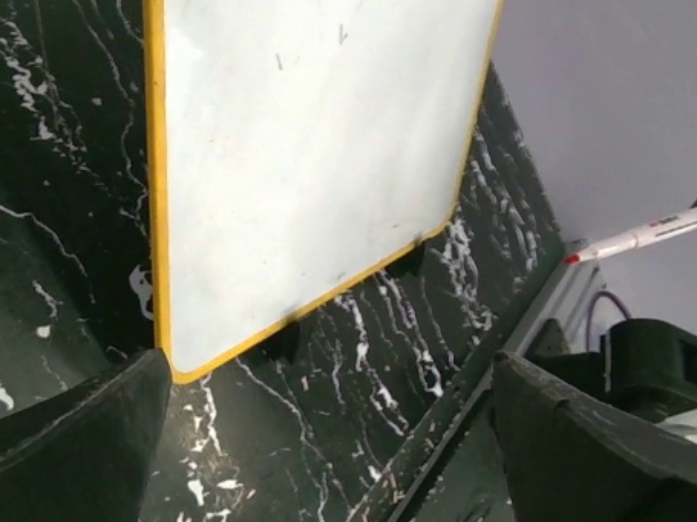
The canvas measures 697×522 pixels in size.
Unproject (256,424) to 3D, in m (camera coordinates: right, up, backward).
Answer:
(-0.053, -0.094, -0.337)

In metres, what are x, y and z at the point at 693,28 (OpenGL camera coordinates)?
(0.382, 0.258, -0.680)

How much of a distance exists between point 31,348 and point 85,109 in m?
0.126

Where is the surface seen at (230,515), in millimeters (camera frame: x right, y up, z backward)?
(-63, -135, -309)

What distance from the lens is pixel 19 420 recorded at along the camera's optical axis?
9.6cm

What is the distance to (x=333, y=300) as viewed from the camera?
0.412 meters

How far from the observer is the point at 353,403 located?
0.403m

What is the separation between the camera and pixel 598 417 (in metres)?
0.100

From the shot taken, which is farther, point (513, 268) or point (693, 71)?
point (693, 71)

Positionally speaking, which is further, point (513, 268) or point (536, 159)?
point (536, 159)

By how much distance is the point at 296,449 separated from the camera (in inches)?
13.98

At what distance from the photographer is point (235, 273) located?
0.939 ft

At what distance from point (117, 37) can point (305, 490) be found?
28.2 cm

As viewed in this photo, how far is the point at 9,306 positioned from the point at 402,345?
0.930 feet

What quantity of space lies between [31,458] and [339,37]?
24.8cm

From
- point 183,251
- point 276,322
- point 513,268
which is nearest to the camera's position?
point 183,251

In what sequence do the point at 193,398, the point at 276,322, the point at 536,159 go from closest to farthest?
the point at 193,398, the point at 276,322, the point at 536,159

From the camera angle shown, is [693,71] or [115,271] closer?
[115,271]

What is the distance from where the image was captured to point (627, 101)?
74.0cm

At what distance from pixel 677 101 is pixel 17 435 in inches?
31.25

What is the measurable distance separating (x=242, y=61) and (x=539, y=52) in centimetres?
62.0

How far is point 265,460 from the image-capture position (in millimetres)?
335

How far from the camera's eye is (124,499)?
120 mm
